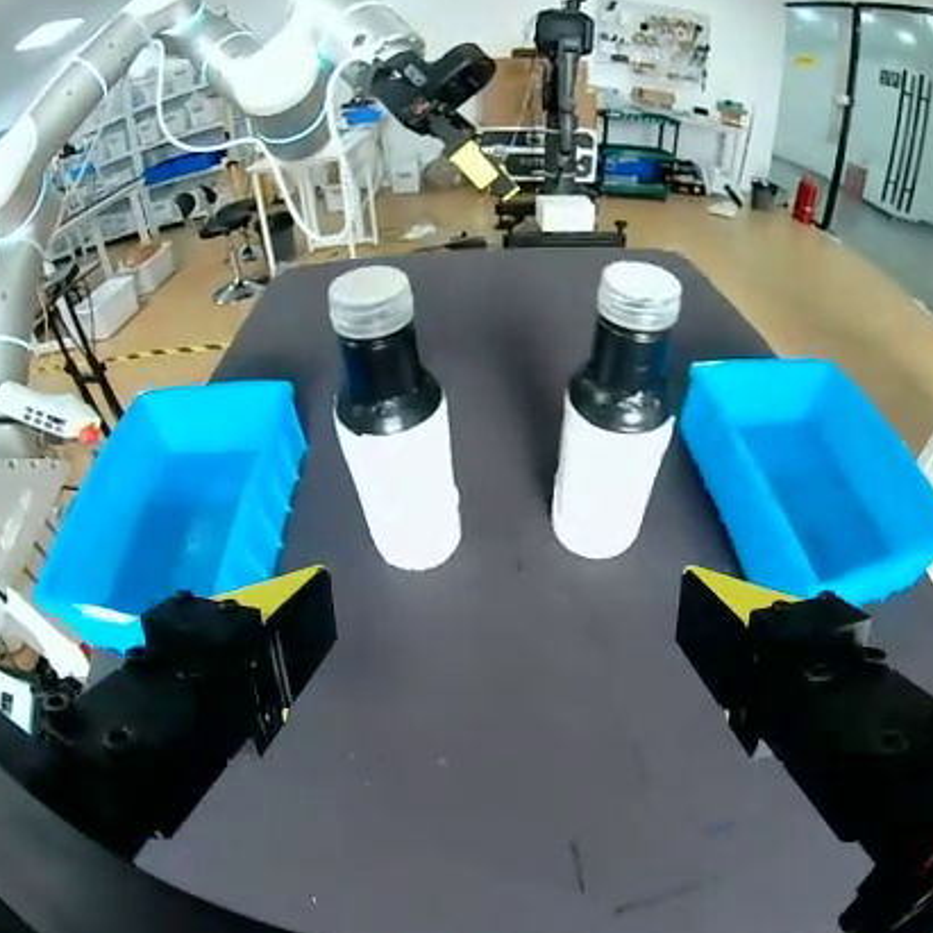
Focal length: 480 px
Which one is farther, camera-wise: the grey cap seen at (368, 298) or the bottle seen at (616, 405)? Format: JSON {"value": "bottle"}
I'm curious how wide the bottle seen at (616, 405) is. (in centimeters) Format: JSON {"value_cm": 5.9}
